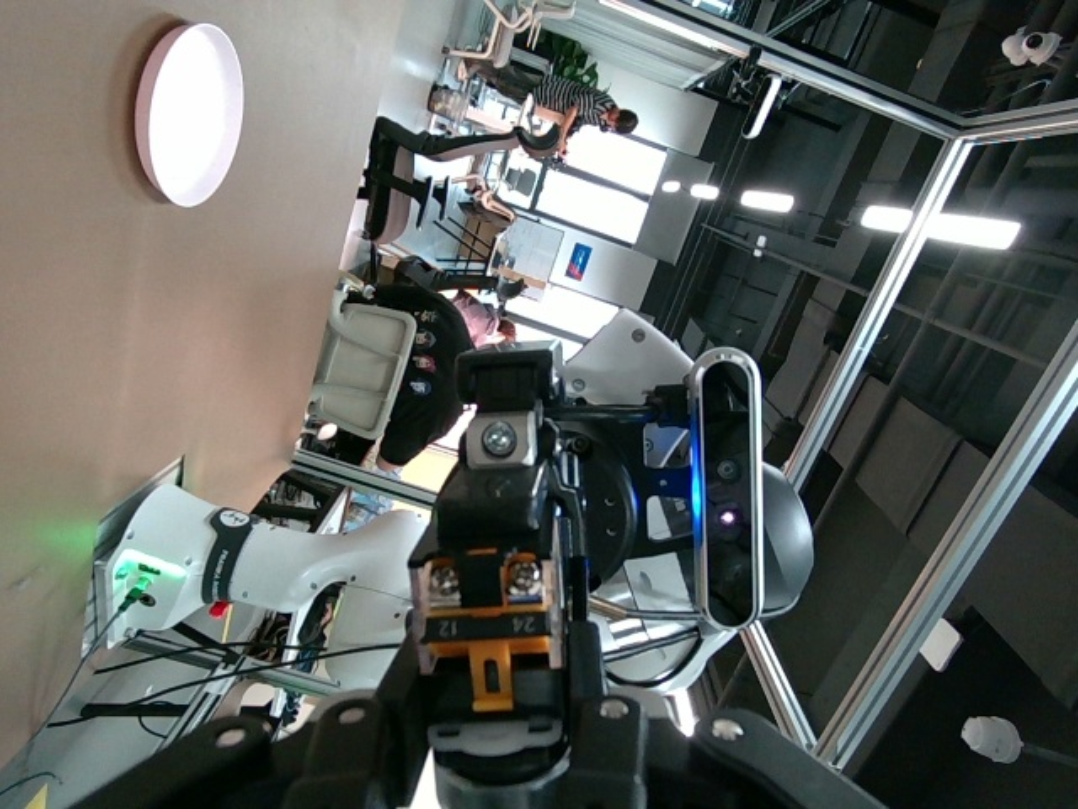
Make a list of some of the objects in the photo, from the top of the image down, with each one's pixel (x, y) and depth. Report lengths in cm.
1. ceiling light: [189, 103]; 68.0 cm
2. white chair: [364, 358]; 198.2 cm

